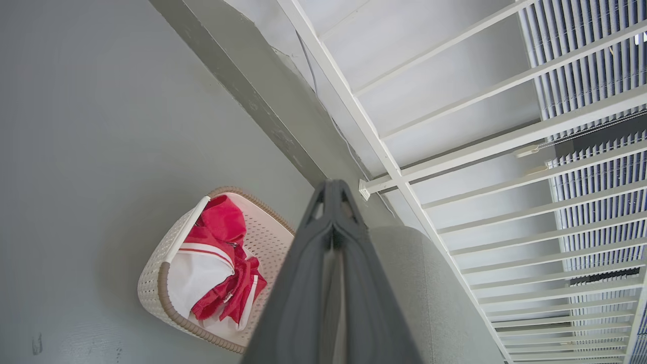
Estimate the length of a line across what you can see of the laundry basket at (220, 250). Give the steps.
Physical span ≈ 22.2 cm
Edge pixels: (184, 331), (246, 193)
Span in pixels = √((246 - 184)² + (331 - 193)²) = 151 px
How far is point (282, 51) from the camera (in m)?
0.920
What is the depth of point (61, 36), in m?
0.400
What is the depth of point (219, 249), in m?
0.412
